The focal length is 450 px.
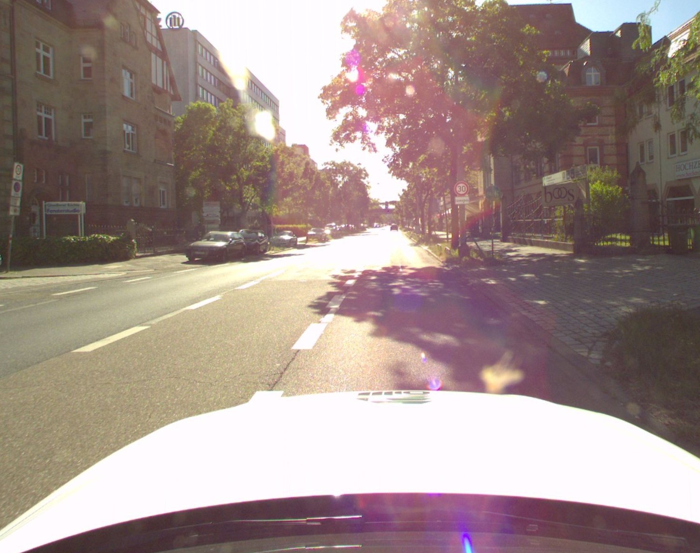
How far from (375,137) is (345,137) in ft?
15.0

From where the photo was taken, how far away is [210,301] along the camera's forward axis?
10.2 metres

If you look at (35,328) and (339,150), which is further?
(339,150)

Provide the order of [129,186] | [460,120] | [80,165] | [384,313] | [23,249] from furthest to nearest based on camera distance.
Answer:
1. [129,186]
2. [80,165]
3. [23,249]
4. [460,120]
5. [384,313]

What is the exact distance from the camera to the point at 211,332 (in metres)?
7.03

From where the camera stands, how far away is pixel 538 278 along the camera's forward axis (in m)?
10.6

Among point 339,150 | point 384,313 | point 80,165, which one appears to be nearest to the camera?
point 384,313

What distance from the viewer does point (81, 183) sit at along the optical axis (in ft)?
91.4

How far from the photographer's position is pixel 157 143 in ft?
122

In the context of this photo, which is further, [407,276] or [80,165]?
[80,165]

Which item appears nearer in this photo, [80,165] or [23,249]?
[23,249]

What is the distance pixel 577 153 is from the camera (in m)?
31.1

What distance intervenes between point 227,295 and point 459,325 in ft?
20.6

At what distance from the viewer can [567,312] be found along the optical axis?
7.11 meters

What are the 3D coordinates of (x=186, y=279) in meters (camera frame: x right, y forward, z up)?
(-5.27, 15.37, -0.04)

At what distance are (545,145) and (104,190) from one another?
24.9m

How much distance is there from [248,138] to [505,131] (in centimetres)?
3626

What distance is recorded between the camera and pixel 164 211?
34.4m

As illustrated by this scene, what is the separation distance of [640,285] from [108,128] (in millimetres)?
29430

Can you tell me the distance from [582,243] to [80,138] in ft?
92.9

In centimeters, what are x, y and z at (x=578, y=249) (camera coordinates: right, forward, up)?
(857, 1609, 98)

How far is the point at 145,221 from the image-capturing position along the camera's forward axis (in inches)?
1256

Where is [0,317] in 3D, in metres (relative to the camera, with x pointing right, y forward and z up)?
(-6.86, 9.72, -0.75)
